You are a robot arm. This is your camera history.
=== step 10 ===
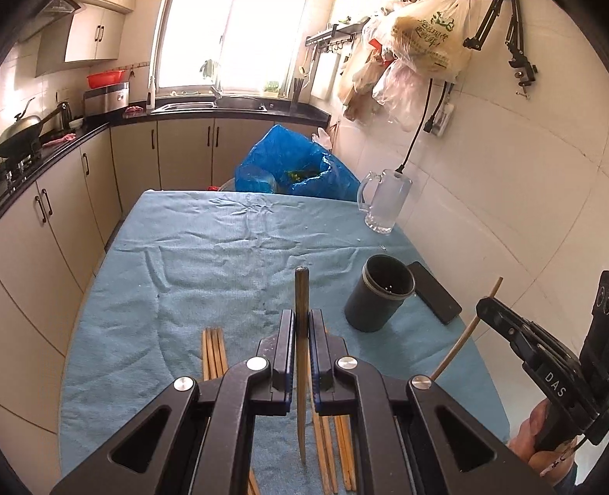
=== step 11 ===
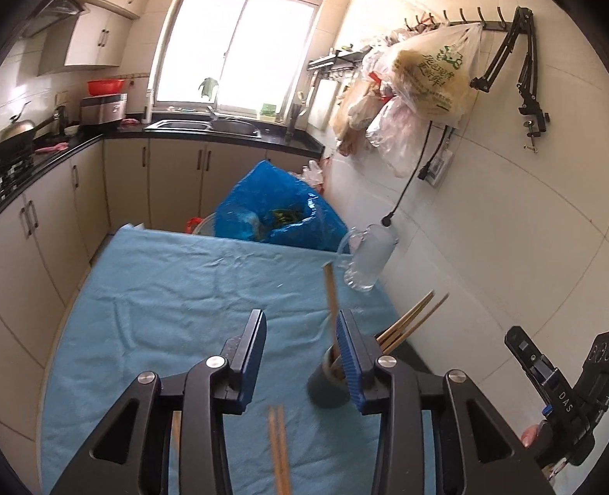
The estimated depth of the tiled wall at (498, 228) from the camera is 398 mm.
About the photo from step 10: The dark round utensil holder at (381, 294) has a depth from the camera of 296 mm.
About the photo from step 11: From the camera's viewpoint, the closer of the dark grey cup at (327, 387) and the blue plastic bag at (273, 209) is the dark grey cup.
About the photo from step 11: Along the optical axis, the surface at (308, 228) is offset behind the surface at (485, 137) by 279 mm.
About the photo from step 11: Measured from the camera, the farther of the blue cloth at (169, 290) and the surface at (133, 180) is the surface at (133, 180).
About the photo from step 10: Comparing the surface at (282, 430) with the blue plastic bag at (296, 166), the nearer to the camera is the surface at (282, 430).
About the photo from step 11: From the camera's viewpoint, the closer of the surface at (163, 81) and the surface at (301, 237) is the surface at (301, 237).
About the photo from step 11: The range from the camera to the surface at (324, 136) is 1411 mm.
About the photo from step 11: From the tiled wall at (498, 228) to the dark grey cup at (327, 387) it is 476 mm.
